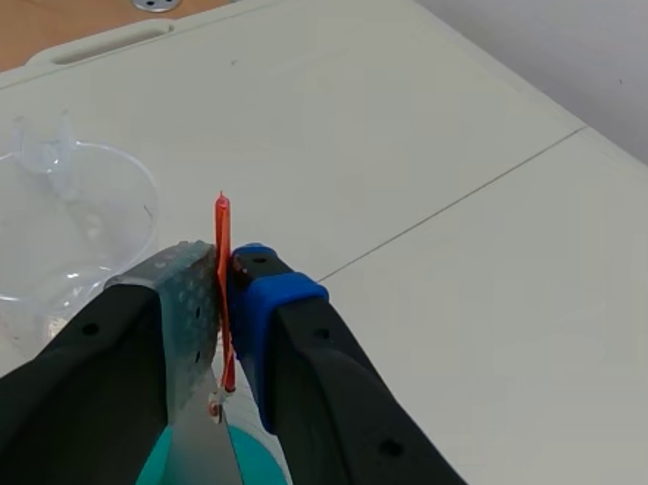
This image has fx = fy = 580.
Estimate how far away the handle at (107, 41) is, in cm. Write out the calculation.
True size: about 12.5 cm
Endpoints: (28, 65), (170, 23)
Apparent size = sqrt((170 - 28)^2 + (65 - 23)^2) = 148 px
Depth = focal length * true size / apparent size = 580 * 12.5 / 148 = 49.0 cm
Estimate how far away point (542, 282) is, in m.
0.377
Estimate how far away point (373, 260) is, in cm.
37.5
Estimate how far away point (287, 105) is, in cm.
45.4
